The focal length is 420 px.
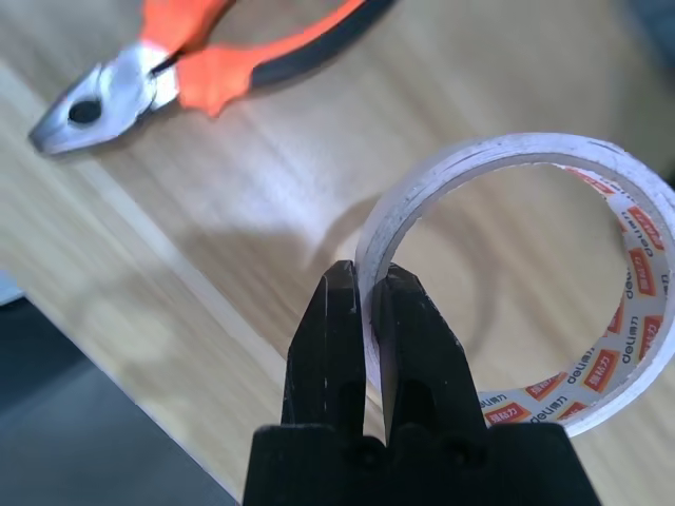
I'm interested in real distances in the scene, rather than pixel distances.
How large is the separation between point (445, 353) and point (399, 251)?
10.0 cm

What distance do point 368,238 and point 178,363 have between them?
10.1 cm

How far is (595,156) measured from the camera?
0.101 m

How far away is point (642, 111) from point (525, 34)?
0.072 m

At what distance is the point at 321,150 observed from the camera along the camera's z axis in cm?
17.8

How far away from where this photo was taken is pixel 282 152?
17.5 cm

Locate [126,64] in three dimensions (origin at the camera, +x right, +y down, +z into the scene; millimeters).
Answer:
(-74, -66, 149)

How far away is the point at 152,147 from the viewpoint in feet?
0.542

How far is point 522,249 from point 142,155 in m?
0.171

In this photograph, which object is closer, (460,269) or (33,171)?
(33,171)

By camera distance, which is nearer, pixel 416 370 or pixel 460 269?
pixel 416 370

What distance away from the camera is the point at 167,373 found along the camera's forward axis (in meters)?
0.166

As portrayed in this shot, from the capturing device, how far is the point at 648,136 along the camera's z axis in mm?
209

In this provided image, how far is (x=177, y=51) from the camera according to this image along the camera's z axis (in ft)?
0.503

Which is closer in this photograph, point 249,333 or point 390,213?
point 390,213

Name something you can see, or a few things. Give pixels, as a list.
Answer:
- white tape roll [633, 264]

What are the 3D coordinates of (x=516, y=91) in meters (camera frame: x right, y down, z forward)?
(0.086, -0.074, 0.196)

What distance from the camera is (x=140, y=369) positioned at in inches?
6.44
